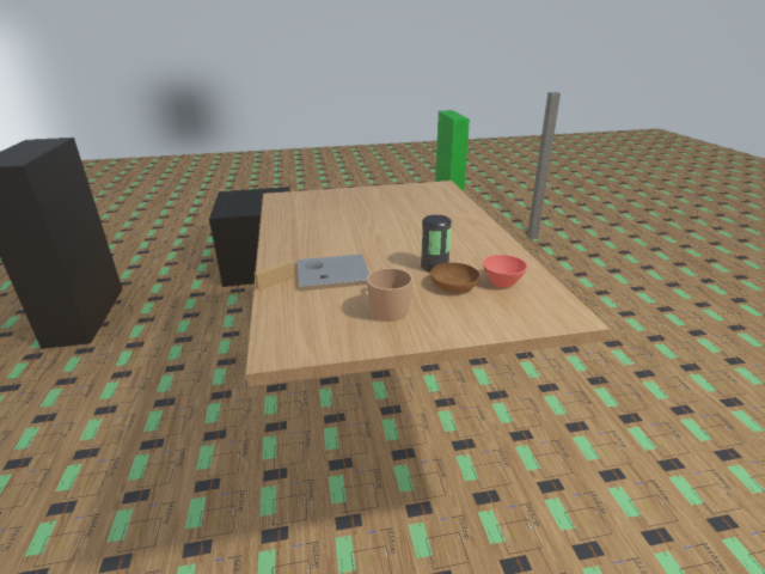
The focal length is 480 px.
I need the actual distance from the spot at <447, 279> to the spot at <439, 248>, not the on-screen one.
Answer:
7.3 centimetres
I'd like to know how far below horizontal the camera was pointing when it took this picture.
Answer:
29 degrees
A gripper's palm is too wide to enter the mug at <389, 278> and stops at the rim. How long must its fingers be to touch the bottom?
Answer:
7.5 centimetres
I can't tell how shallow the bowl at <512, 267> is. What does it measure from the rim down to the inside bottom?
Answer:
4.4 centimetres
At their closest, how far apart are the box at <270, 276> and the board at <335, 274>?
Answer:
1.0 centimetres
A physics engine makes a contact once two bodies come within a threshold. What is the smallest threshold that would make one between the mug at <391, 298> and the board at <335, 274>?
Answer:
4.6 centimetres
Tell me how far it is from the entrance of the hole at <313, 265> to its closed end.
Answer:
1.0 centimetres
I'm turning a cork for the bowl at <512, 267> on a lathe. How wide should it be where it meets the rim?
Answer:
9.1 centimetres
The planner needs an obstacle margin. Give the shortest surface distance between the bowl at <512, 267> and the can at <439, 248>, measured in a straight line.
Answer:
8.4 centimetres
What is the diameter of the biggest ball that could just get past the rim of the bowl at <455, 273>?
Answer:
10.3 centimetres
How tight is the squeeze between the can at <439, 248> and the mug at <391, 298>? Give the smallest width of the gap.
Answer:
13.3 centimetres
